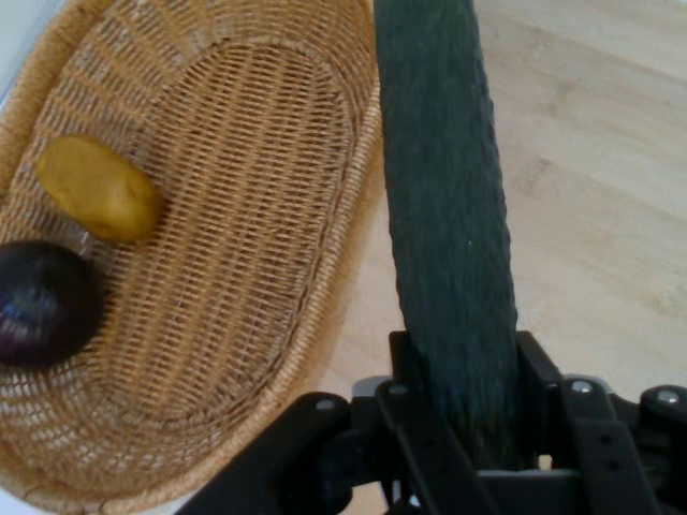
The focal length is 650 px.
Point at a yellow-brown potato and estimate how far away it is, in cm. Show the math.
Position in the image: (98, 189)
Edges: (44, 149), (154, 229)
Size in pixels = √((154 − 44)² + (229 − 149)²) = 136 px
Actual size ≈ 8.8 cm
Distance from the camera = focal length × actual size / size in pixels = 650 × 8.8 / 136 = 42.1 cm
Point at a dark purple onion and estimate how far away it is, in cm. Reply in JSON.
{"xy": [43, 304], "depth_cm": 38.4}
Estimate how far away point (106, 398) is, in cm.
41.8
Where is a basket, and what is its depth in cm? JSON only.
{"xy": [225, 246], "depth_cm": 42.4}
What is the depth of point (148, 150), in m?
0.47
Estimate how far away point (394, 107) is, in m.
0.17
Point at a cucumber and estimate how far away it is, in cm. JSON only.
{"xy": [444, 204], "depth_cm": 15.7}
